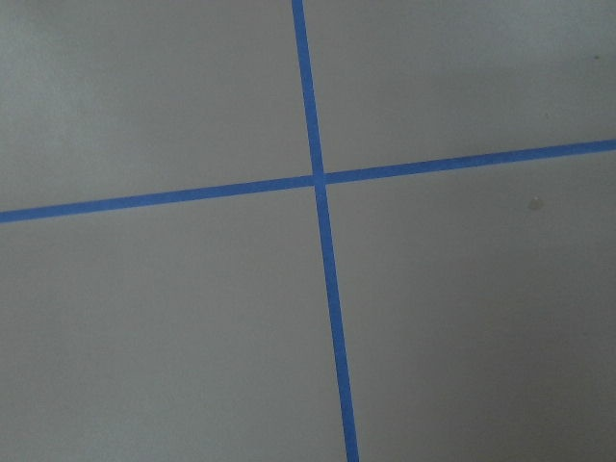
| the surface at (547, 89) distance from viewpoint | 15.6 inches |
| depth at the surface at (482, 317) | 15.0 inches |
| the surface at (547, 89) to the surface at (21, 104) straight line | 18.6 inches |
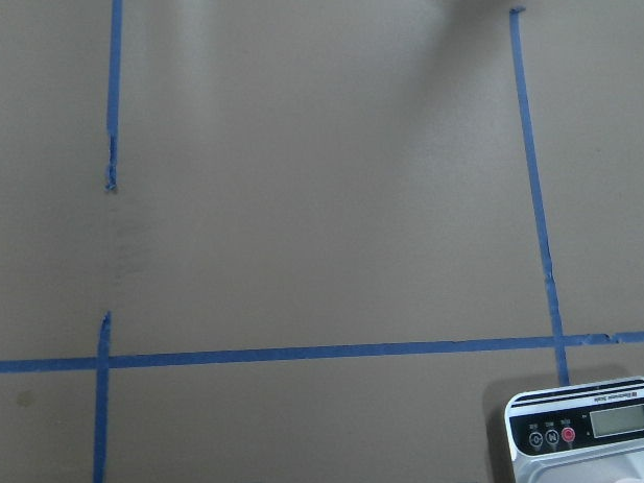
| the surface at (261, 457) distance from viewpoint | 15.8 inches |
| depth at the surface at (13, 244) | 16.4 inches |
| the surface at (162, 315) to the surface at (408, 313) straight line | 8.5 inches |
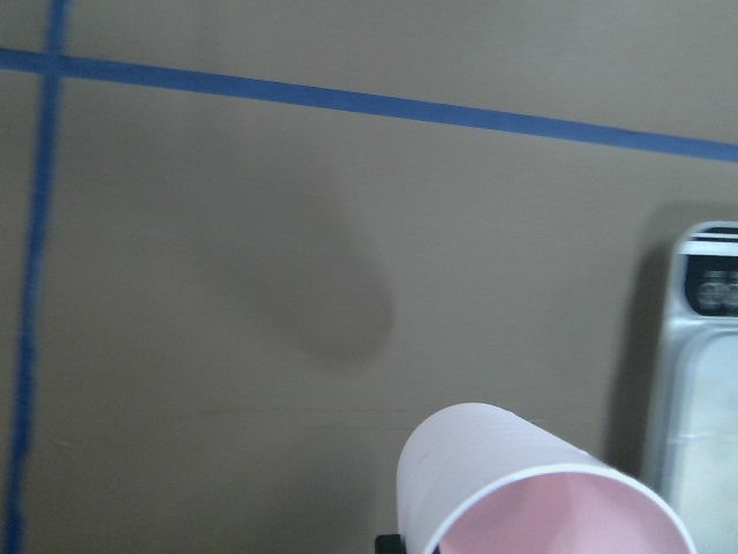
| the surface at (361, 245) distance from viewpoint | 11.4 inches |
| depth at the surface at (687, 91) | 11.6 inches |
| the surface at (232, 107) to the surface at (361, 245) straight line | 3.8 inches |
